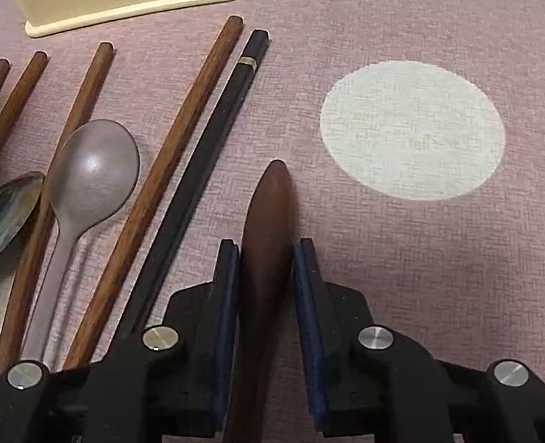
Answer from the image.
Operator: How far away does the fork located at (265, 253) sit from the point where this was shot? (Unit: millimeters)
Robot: ~127 millimeters.
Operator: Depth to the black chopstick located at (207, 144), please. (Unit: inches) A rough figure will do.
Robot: ~6 inches.
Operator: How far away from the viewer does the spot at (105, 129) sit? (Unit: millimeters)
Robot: ~150 millimeters.
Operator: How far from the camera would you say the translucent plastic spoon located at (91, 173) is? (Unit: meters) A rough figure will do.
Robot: ~0.14 meters.
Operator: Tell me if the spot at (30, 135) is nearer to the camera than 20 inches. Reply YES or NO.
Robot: YES.
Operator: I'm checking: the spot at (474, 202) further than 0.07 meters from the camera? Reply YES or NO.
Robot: YES.
